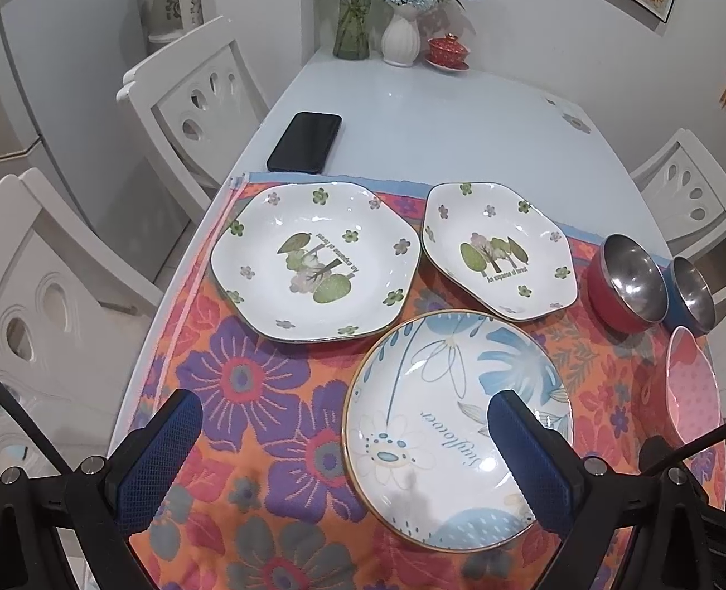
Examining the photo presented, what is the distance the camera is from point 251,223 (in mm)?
331

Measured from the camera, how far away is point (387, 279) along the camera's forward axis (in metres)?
0.321

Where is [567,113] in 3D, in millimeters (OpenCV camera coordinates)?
(557, -482, 706)

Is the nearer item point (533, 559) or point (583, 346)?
point (533, 559)

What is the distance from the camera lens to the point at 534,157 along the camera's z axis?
53.1 centimetres

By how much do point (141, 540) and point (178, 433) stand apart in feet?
0.739

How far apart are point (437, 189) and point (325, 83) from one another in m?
0.435

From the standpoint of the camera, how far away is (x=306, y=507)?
22.4 centimetres

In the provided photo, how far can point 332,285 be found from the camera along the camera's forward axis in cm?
32.0

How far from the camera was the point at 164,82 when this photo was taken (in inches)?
14.33

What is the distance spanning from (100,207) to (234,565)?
101.1cm

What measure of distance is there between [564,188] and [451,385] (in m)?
0.427

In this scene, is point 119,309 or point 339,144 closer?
point 119,309

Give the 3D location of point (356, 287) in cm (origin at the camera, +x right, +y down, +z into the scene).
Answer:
(-0.6, -0.7, 32.1)

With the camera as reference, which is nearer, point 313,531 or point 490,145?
point 313,531

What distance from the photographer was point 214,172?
49.9 cm

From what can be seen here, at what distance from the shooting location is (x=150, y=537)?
18.6cm
